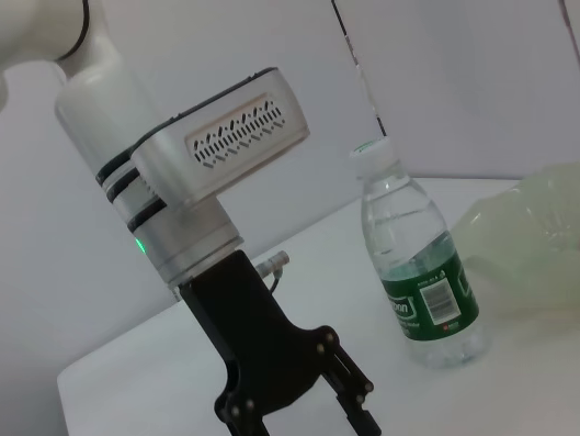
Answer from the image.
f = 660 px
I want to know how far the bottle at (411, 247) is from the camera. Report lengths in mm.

approx. 477 millimetres

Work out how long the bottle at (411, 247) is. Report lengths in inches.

approx. 7.2 inches

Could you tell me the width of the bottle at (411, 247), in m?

approx. 0.057 metres

